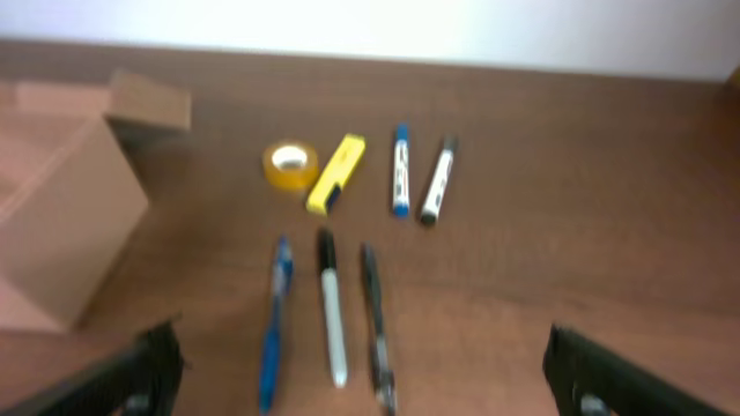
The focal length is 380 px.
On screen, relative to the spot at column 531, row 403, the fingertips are higher.
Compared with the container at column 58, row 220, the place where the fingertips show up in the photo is lower.
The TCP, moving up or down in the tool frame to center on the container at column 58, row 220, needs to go 4.2 cm down.
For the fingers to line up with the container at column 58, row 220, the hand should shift 21.1 cm left.
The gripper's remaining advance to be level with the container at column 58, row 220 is 15.3 cm.
